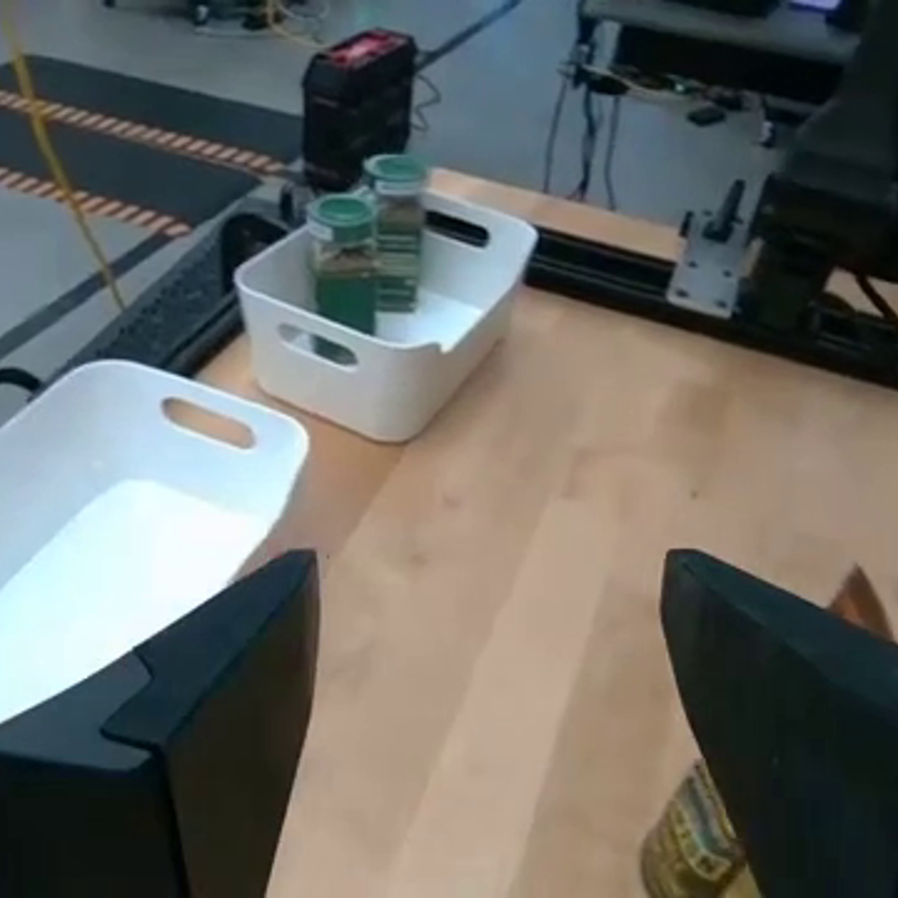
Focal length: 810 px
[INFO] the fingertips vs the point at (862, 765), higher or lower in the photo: Higher.
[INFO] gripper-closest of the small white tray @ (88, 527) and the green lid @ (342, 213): The small white tray.
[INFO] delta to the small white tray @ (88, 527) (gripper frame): 18.9 cm to the left, 13.1 cm down and 30.5 cm forward.
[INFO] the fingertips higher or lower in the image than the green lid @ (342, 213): Lower.
